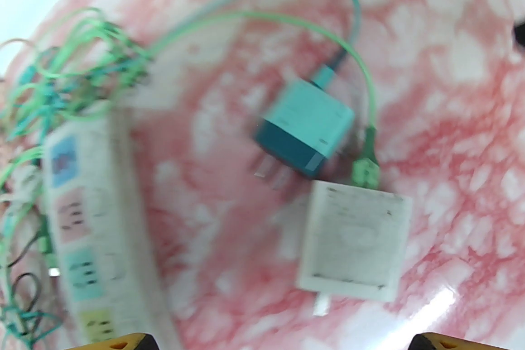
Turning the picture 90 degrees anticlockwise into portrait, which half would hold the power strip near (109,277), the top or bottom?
bottom
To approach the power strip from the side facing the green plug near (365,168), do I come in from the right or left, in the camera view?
right
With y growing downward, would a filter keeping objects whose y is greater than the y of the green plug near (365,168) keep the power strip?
yes
